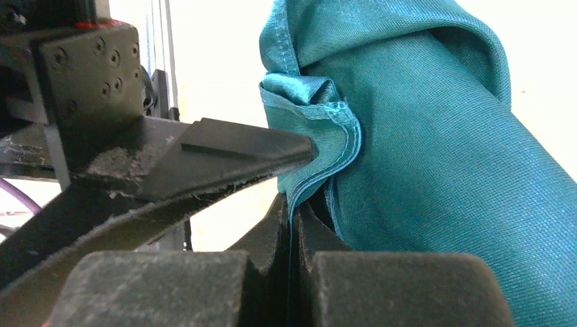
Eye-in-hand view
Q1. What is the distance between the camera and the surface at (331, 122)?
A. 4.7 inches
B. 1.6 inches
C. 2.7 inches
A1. A.

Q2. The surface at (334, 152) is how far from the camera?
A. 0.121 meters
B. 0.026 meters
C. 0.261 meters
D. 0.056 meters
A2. A.

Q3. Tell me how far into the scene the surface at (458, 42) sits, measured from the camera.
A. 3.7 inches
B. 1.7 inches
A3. A.

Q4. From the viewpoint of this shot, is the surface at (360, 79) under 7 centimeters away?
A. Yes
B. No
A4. B.

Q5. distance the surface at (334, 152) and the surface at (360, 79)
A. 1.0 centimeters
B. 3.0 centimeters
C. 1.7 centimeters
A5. B.

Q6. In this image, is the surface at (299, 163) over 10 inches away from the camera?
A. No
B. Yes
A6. A.

